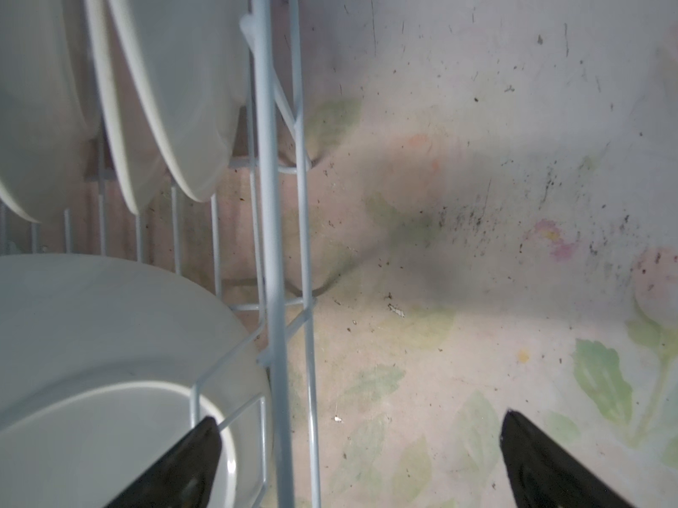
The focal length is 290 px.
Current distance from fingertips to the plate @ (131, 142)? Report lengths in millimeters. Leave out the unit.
109
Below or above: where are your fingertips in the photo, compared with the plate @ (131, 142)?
below
